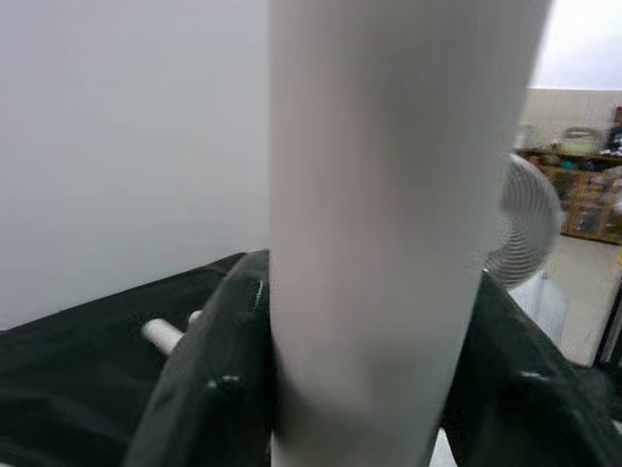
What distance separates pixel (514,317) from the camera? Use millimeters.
63
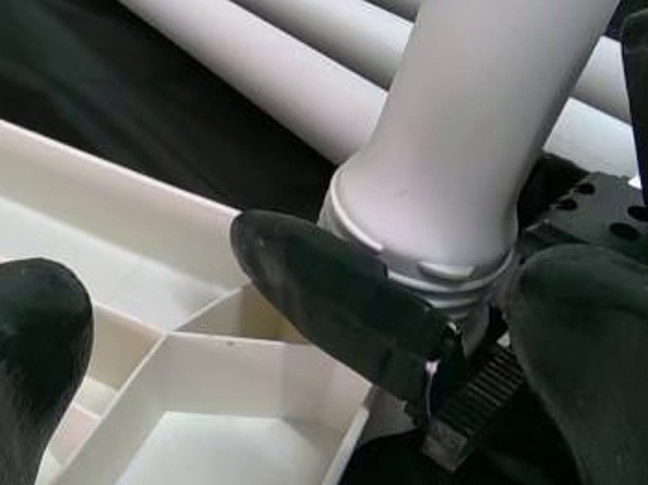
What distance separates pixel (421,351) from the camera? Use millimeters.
159
